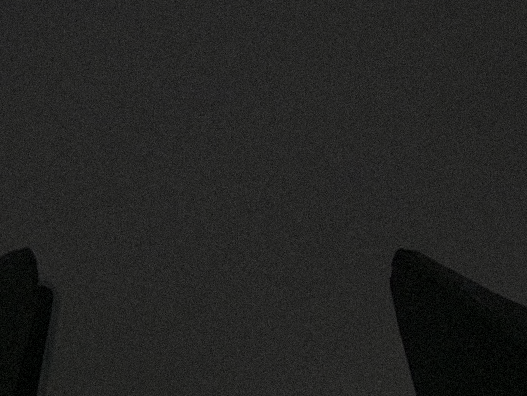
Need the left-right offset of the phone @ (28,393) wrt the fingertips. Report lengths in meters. left 0.140 meters
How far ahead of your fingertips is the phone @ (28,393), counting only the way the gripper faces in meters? 0.083 meters
